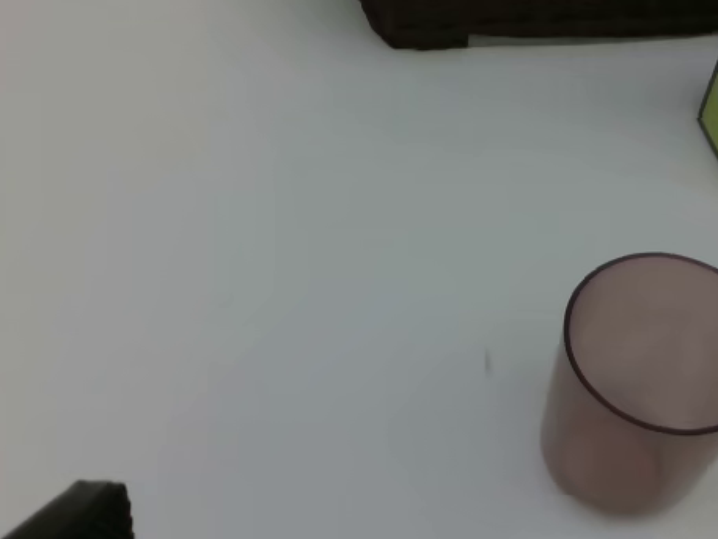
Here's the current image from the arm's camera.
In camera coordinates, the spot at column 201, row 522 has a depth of 369 mm.
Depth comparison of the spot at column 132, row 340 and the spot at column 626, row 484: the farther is the spot at column 132, row 340.
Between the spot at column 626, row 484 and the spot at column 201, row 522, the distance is 159 mm.
